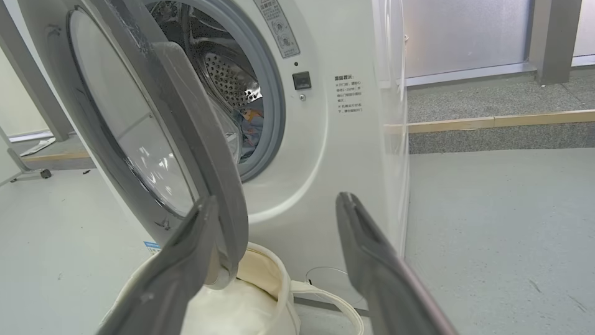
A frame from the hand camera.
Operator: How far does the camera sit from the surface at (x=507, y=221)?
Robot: 75.0 cm
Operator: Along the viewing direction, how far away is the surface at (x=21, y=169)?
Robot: 188.1 cm
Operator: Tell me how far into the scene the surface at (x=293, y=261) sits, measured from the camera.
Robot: 57.9 cm
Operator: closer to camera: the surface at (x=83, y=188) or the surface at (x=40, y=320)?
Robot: the surface at (x=40, y=320)
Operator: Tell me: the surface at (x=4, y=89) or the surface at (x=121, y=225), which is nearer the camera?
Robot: the surface at (x=121, y=225)
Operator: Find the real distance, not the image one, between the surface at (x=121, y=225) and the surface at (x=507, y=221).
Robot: 124.6 cm
